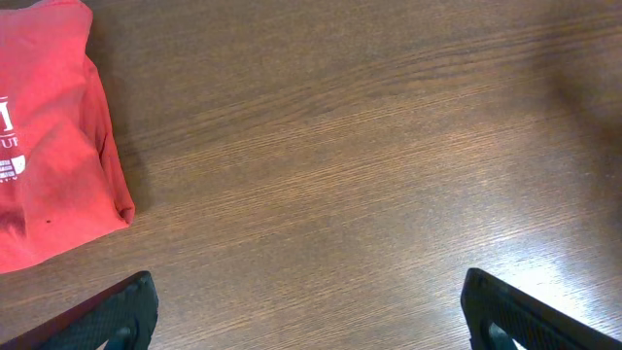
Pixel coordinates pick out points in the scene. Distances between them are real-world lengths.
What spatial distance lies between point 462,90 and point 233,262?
28.4 centimetres

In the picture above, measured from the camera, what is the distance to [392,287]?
0.286m

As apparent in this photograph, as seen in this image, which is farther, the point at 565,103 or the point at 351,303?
the point at 565,103

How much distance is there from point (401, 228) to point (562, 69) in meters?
0.249

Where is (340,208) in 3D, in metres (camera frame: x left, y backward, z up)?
(-0.026, -0.298, -0.031)

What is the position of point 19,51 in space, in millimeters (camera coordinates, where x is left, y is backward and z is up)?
(252, -270, 107)

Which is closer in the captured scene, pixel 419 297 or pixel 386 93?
pixel 419 297

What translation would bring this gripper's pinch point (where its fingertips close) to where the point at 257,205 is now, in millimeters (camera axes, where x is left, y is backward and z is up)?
(51, -201, 6)

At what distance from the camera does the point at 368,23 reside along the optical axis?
1.106ft

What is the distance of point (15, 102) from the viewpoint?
0.877 feet

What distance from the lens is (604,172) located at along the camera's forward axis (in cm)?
31.4

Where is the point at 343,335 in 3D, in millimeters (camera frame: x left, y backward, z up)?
(-27, -277, -141)

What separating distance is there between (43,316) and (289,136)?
0.267 meters

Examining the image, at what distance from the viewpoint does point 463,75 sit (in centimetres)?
32.9

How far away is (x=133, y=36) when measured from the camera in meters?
0.325

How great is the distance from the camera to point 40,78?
0.271 meters

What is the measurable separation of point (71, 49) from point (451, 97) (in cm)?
36.4

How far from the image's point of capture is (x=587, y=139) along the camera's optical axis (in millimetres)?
320

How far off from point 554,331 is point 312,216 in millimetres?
240

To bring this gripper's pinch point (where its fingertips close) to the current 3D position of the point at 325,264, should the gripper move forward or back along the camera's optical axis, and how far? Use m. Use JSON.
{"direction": "forward", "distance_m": 0.193}

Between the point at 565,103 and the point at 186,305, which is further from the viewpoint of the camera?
the point at 565,103

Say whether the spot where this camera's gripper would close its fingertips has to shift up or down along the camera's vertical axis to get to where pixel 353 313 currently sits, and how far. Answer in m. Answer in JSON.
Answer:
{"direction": "down", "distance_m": 0.089}

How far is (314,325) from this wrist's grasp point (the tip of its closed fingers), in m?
0.207

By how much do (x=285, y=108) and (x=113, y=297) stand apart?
25.9 centimetres

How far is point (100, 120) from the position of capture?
29.3 centimetres
